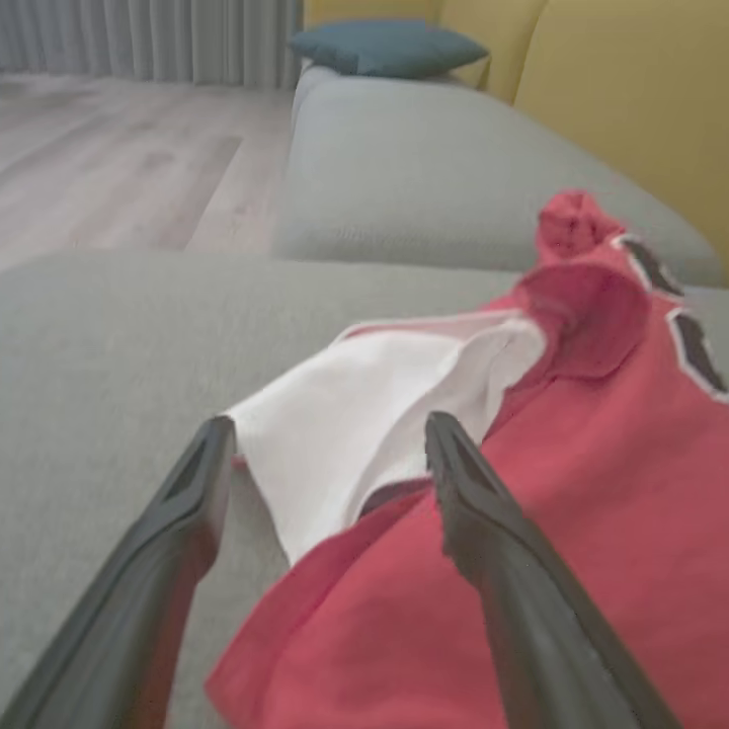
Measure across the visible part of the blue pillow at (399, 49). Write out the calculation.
Actual size ≈ 61.9 cm
Edge pixels: (292, 49), (485, 49)
Size in pixels = 485 - 292 = 193 px
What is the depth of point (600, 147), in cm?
95.3
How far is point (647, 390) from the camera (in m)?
0.161
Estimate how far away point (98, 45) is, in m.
3.086
